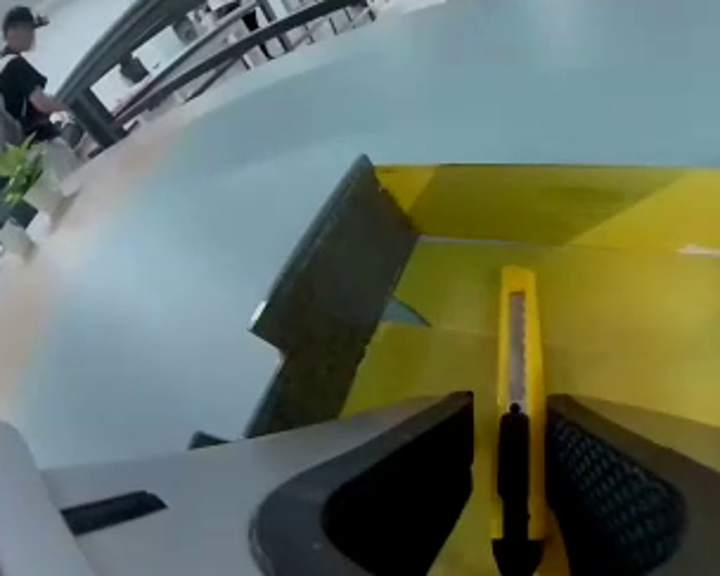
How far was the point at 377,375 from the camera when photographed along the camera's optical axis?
0.146 meters

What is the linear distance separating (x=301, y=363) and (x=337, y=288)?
0.098ft

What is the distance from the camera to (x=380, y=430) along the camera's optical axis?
94 mm

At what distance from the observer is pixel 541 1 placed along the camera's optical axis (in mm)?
277

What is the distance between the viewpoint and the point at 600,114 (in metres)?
0.155

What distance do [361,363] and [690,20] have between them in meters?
0.354

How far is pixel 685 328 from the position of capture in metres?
0.085

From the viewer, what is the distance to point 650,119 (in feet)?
0.441

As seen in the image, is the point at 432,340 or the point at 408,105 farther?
the point at 408,105

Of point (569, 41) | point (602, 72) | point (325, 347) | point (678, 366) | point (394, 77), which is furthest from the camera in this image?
point (394, 77)

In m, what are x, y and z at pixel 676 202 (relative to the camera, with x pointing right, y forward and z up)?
(0.096, 0.079, 0.024)

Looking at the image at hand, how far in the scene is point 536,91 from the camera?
0.195 m

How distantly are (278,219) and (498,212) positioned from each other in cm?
17.6

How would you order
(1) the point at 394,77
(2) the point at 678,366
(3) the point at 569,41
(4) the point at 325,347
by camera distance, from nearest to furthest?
(2) the point at 678,366, (4) the point at 325,347, (3) the point at 569,41, (1) the point at 394,77

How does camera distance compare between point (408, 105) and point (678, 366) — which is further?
point (408, 105)

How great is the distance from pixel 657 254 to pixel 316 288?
12.5 cm

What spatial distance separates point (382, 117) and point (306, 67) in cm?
27.5

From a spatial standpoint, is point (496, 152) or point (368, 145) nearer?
point (496, 152)

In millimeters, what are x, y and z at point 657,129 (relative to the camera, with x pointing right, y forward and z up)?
(151, 129, 81)

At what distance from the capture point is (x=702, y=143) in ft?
0.361

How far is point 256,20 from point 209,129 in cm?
209.9

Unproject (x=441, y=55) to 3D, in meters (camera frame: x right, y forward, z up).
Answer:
(0.064, 0.292, 0.220)

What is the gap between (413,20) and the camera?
15.82 inches
